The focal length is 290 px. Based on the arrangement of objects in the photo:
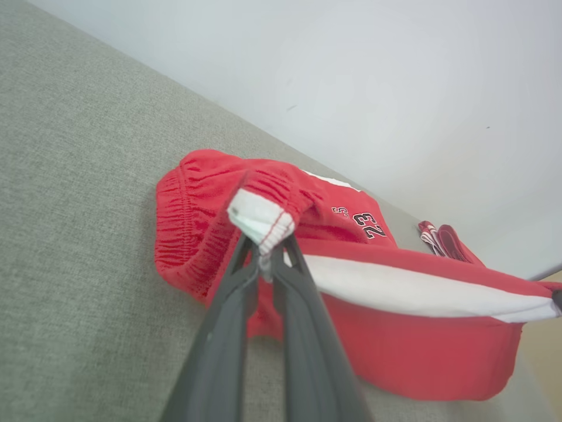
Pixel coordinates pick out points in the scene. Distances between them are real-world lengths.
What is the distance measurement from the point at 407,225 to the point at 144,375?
468 millimetres

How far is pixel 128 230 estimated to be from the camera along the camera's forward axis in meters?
0.161

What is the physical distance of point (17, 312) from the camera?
0.358 ft

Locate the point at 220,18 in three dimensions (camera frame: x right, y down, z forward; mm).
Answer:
(-90, -291, 427)

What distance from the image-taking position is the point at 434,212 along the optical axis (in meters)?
0.811

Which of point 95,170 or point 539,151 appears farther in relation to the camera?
point 539,151

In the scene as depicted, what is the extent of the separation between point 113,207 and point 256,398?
13.9 cm

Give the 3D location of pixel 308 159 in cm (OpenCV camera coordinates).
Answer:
(4.2, -7.7, 43.3)

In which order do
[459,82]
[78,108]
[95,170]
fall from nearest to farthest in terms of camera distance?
[95,170] < [78,108] < [459,82]

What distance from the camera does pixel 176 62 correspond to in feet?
1.500

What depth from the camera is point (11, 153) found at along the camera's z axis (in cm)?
14.4

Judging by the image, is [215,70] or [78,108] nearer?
[78,108]

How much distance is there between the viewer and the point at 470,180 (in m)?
0.744

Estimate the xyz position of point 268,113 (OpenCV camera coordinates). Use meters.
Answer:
(-0.023, -0.185, 0.543)

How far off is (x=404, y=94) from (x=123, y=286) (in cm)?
58.6

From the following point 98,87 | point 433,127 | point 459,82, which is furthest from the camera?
point 433,127

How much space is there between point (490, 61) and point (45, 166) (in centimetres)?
69.4

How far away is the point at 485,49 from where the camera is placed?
0.520m

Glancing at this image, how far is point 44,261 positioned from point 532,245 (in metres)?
1.322

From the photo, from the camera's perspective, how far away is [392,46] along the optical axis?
495 mm

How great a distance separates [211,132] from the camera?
0.933 ft

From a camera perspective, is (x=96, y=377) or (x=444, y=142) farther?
(x=444, y=142)
